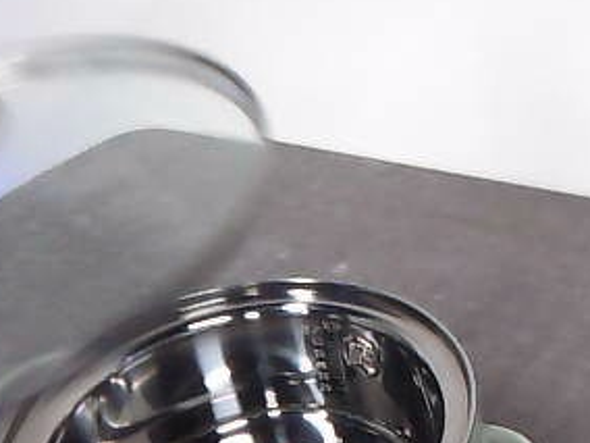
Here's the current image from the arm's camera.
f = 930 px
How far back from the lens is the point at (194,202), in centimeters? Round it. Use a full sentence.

The depth of the point at (194,202) is 95 centimeters.

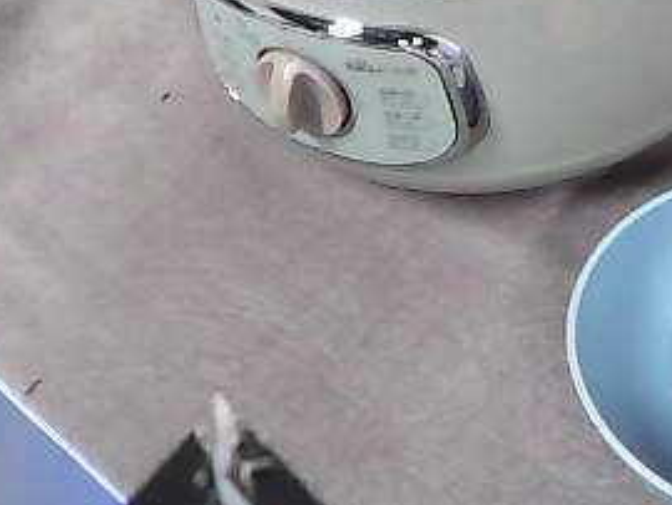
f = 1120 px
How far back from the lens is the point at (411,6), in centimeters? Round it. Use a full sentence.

The depth of the point at (411,6) is 36 centimeters.

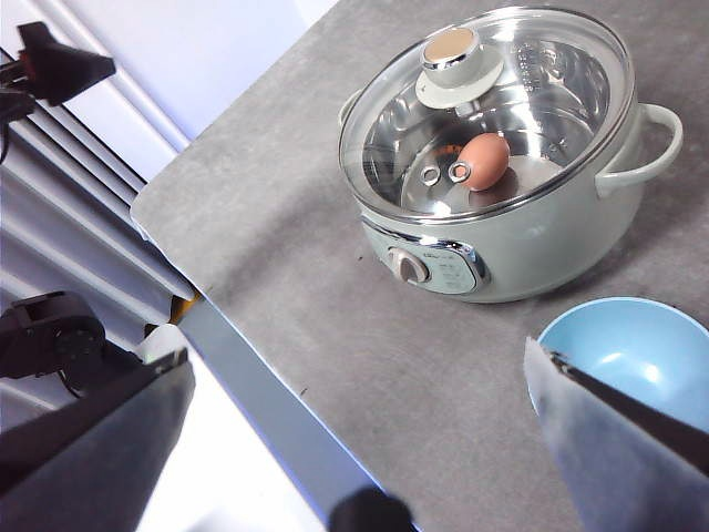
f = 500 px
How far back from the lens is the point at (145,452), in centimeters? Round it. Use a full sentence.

The depth of the point at (145,452) is 11 centimeters.

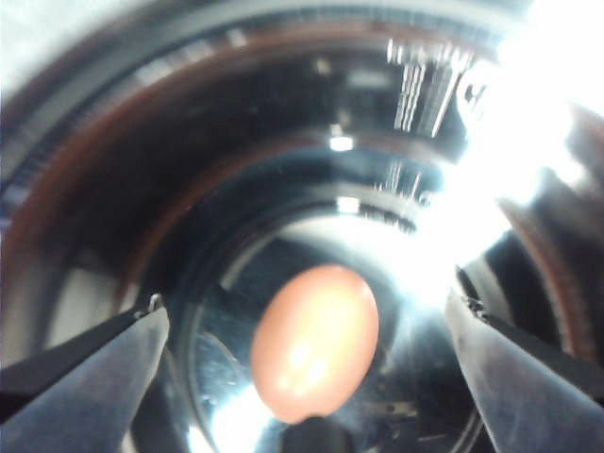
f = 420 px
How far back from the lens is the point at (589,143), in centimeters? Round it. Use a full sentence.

The depth of the point at (589,143) is 13 centimeters.

